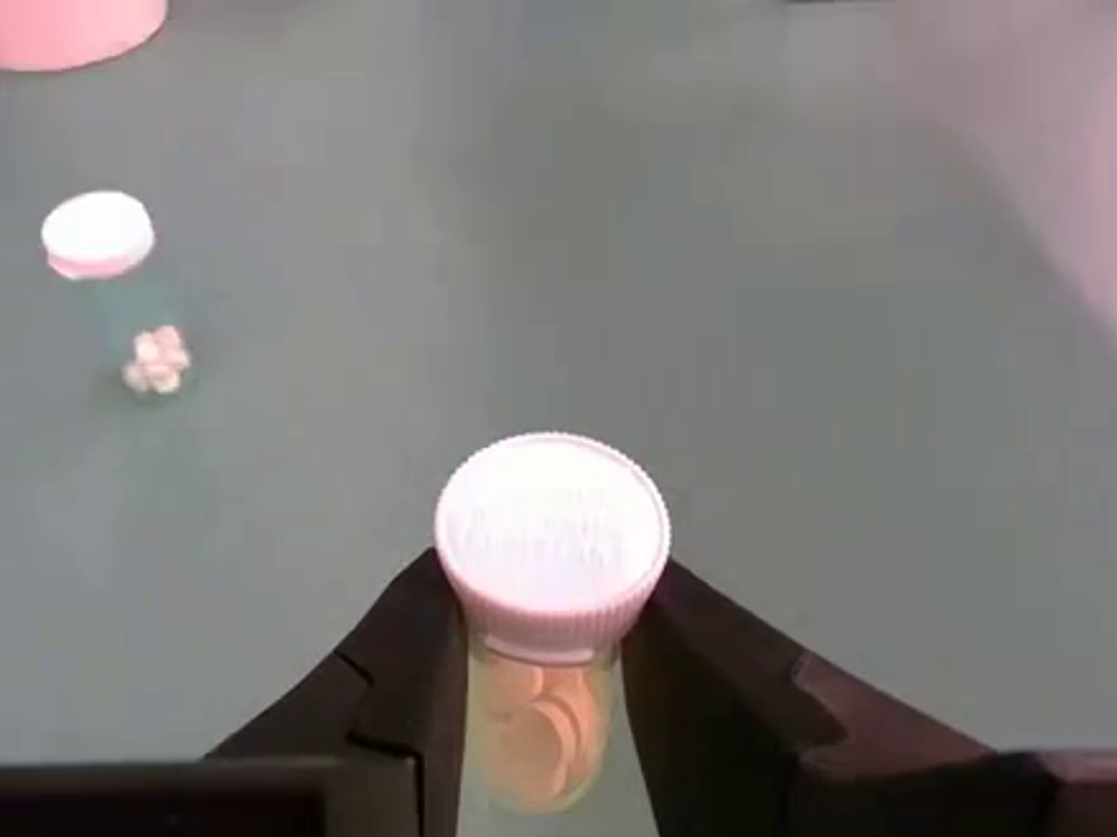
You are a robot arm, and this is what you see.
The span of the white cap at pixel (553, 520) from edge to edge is 2.6 centimeters.
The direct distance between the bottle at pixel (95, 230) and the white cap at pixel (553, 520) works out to 17.6 centimeters.
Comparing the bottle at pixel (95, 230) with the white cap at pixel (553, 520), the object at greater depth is the bottle.
